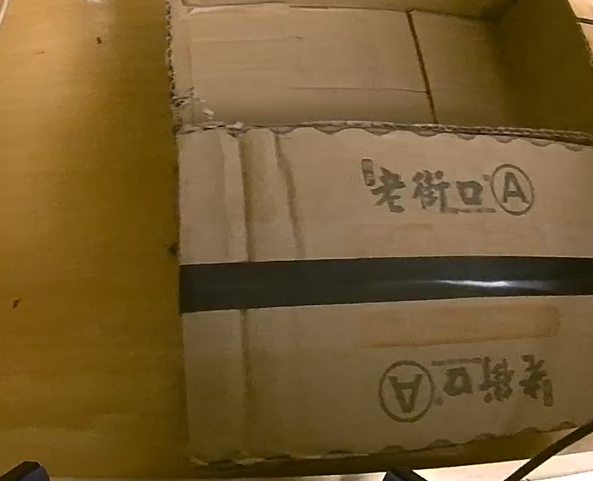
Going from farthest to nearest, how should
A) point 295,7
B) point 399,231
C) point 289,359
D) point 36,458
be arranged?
point 295,7, point 36,458, point 399,231, point 289,359

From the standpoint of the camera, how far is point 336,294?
0.209m

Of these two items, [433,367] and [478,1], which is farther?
[478,1]

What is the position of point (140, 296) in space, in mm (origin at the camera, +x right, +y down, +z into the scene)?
(-81, 28, 281)

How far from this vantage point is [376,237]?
21.8cm

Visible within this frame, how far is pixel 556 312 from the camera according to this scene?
0.740ft

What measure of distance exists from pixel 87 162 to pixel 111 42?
0.085m

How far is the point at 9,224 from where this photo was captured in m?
0.279

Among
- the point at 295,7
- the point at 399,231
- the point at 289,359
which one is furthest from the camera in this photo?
the point at 295,7

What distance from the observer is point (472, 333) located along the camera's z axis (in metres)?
0.216

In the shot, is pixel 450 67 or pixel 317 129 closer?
pixel 317 129

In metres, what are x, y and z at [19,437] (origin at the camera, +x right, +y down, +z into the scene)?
(-0.144, 0.100, 0.250)

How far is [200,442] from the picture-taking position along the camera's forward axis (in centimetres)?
18.4

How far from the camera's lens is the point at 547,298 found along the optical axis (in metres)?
0.226

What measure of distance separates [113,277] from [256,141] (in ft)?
0.382

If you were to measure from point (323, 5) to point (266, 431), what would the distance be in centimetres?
27.2

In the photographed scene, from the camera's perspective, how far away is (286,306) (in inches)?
8.05

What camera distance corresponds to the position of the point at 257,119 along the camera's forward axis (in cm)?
31.3

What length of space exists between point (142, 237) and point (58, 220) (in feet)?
0.159

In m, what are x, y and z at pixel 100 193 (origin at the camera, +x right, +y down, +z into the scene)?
(-0.106, -0.028, 0.292)

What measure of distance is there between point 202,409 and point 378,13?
28.2cm

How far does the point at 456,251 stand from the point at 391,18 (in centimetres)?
19.9
